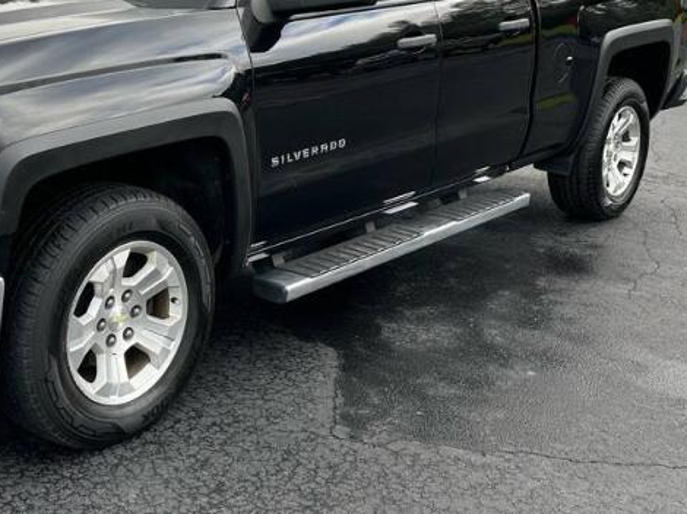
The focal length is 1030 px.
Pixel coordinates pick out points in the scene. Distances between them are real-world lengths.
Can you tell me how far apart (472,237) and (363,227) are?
1.82 meters

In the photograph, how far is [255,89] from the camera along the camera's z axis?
3626 mm

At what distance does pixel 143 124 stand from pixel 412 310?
208 centimetres

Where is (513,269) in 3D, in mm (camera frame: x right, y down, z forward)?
(872, 54, 5588)

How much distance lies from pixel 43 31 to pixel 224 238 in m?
1.06

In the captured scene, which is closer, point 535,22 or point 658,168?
point 535,22

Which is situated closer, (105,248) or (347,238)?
(105,248)

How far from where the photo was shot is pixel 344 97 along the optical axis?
13.2 ft

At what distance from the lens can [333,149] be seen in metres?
4.06

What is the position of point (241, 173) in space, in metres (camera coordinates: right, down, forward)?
(-0.36, -0.29, 3.60)

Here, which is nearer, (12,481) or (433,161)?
(12,481)

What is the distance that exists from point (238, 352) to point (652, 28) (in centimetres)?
354

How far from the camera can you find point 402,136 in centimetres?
444

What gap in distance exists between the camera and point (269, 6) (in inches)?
144

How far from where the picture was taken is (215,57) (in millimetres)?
3486

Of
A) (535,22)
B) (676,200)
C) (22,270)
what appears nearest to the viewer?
(22,270)

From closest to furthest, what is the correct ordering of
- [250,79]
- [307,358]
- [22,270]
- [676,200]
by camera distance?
[22,270], [250,79], [307,358], [676,200]

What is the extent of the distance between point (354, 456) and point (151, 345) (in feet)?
2.53

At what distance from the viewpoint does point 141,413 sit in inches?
137

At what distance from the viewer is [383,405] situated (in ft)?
12.9

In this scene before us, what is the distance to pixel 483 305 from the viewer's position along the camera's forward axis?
198 inches

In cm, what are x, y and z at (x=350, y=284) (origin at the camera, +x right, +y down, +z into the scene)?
(3, 13, 526)

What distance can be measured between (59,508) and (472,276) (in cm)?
285
